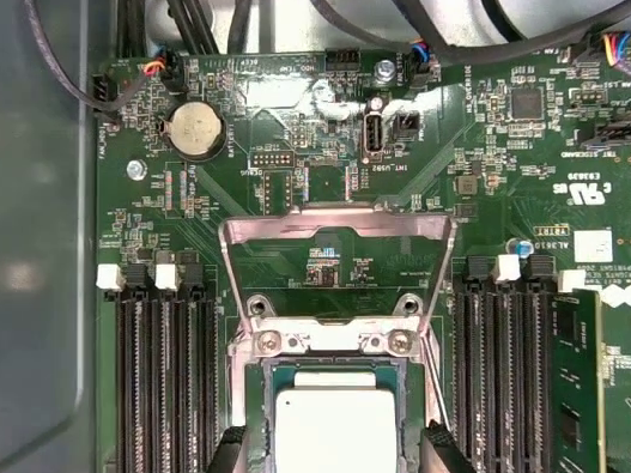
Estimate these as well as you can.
<question>Which object, pixel <95, 430> or pixel <22, 224>, has more distance to the camera?</question>
<answer>pixel <95, 430></answer>
<question>Which object, pixel <516, 447> or pixel <298, 0>, has more distance to the camera?</question>
<answer>pixel <298, 0></answer>
<question>Guess how far pixel <155, 343> is from the lens. Measure in inches. Number only.</question>
<answer>6.8</answer>
